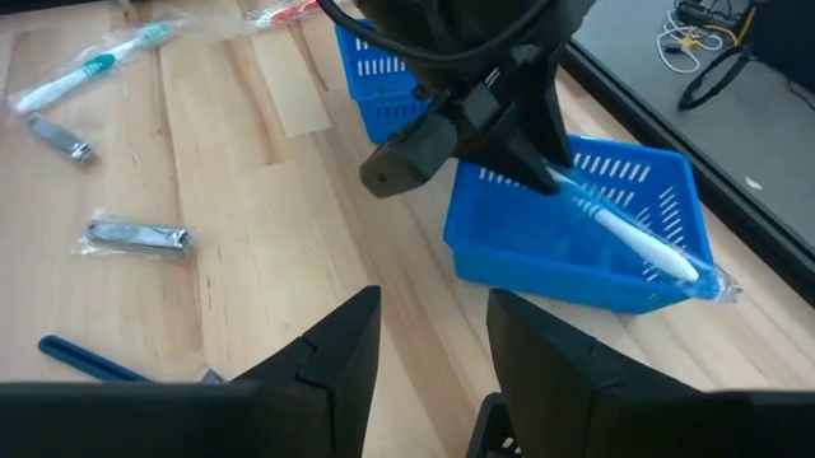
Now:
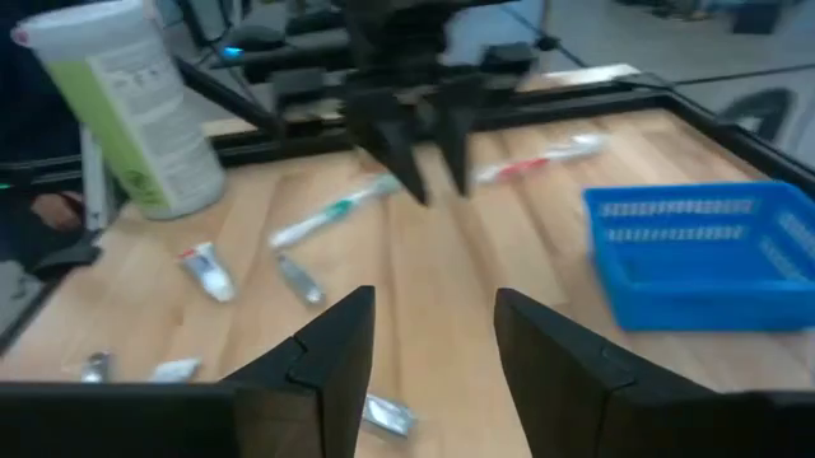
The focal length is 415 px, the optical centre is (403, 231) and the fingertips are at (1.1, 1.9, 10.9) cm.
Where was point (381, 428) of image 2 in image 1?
[154, 247]
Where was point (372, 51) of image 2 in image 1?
out of view
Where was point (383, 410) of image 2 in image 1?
[159, 232]
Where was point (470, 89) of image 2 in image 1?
out of view
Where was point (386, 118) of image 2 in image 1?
out of view
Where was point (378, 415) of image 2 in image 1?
[152, 238]
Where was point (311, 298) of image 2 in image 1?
[77, 155]
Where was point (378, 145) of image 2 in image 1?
out of view
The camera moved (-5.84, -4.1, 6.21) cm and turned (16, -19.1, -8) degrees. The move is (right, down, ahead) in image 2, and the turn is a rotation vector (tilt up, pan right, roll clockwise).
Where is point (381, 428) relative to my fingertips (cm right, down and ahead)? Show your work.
Match in image 1: (154, 247)
Lens distortion: small
Corrected for the turn = (154, 247) rotated by (-16, 19.1, 8) degrees = (303, 335)
Shift in y = 335 − 428 = -93 px
Pixels from centre = 335 − 231 = 104 px
Depth = (focal length × move down − pixels from centre × move ahead) ÷ shift = (415 × (-4.1) − 104 × 6.21) ÷ (-93) = (-1701.5 − 645.84) ÷ (-93) = -2347.34 ÷ (-93) = 25.2 cm
Right of the camera = (x − centre x) × depth ÷ focal length = (381 − 403) × 25.2 ÷ 415 = -1.3 cm
Down from the camera = (y − centre y) × depth ÷ focal length = (428 − 231) × 25.2 ÷ 415 = 12.0 cm
From the fingertips = (right, down, depth) − fingertips = (-1.3, 12.0, 25.2) − (1.1, 1.9, 10.9) = (-2.4, 10.1, 14.3) cm
Between the fingers? no
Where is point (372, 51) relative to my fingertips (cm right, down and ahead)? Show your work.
Match in image 1: out of view, so can't triangulate
Depth by eye ≈ 27.2 cm
Right of the camera = (x − centre x) × depth ÷ focal length = (372 − 403) × 27.2 ÷ 415 = -2.0 cm
Down from the camera = (y − centre y) × depth ÷ focal length = (51 − 231) × 27.2 ÷ 415 = -11.8 cm
From the fingertips = (right, down, depth) − fingertips = (-2.0, -11.8, 27.2) − (1.1, 1.9, 10.9) = (-3.1, -13.7, 16.3) cm
Between the fingers? no
